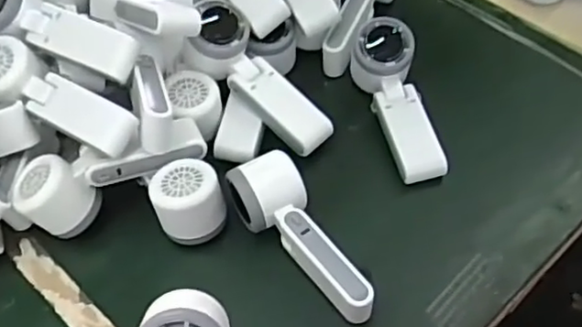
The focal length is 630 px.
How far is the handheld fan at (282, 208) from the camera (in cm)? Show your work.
Opposite edges: (249, 161), (354, 324)
Physical size ≈ 16.2 cm
Size in pixels = √((354 − 249)² + (324 − 161)²) = 194 px
Distance from the camera = focal length × physical size / size in pixels = 630 × 16.2 / 194 = 52.6 cm
